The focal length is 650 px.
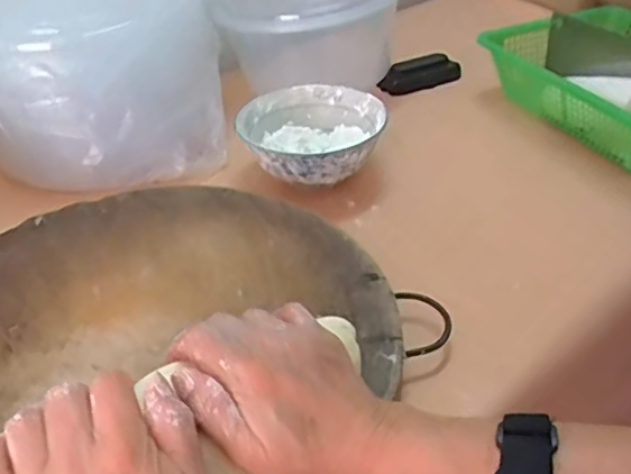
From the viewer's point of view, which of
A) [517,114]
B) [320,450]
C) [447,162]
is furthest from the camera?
[517,114]

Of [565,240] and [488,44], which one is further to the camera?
[488,44]

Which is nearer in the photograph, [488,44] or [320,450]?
[320,450]

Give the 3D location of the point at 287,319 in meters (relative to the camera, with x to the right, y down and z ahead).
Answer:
(-0.016, 0.047, 0.372)

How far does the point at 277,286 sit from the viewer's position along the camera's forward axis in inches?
18.95

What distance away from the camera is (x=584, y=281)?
586 mm

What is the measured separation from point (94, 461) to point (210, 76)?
19.37 inches

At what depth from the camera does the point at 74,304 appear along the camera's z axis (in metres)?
0.476

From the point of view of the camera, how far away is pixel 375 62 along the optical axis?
0.796 metres

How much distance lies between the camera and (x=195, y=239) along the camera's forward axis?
1.750 feet

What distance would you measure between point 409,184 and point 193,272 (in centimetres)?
24.4

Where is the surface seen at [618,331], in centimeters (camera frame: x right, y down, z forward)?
(28.5, 8.9, 60.1)

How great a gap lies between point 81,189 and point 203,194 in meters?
0.159

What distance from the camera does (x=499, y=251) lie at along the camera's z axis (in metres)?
0.605

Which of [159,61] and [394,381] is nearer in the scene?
[394,381]

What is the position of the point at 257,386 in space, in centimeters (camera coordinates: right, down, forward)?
(-2.8, 7.3, 31.8)

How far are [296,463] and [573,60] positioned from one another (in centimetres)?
63.9

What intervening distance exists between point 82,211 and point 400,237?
0.291 m

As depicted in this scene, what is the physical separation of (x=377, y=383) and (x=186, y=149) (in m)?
0.365

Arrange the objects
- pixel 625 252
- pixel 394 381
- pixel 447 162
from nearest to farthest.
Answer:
pixel 394 381 < pixel 625 252 < pixel 447 162

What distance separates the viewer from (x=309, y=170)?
60.2cm

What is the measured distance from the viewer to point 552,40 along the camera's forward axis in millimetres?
776

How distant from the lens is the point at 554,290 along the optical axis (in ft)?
1.965
